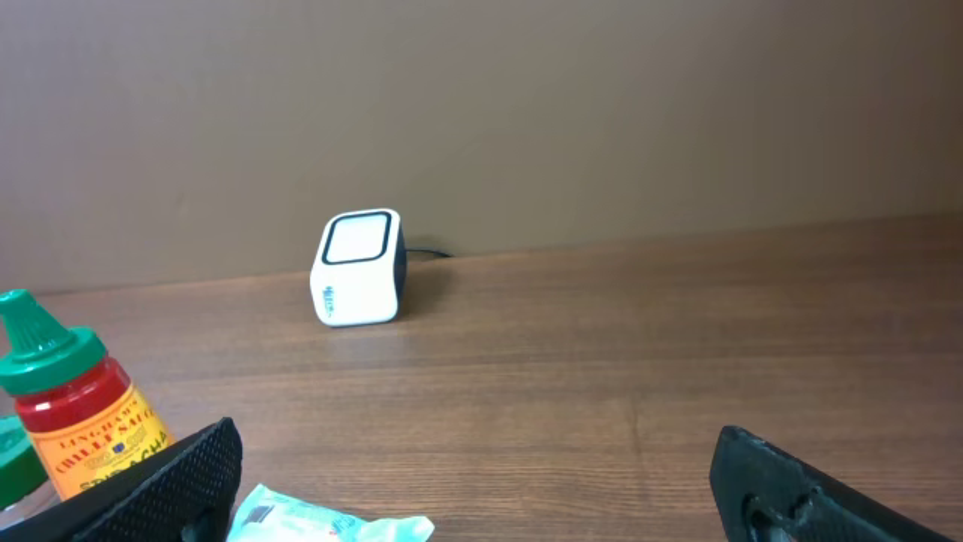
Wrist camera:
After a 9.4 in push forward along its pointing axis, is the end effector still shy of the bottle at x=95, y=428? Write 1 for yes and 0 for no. 0
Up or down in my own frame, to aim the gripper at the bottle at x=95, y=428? down
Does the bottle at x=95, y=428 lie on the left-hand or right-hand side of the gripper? left
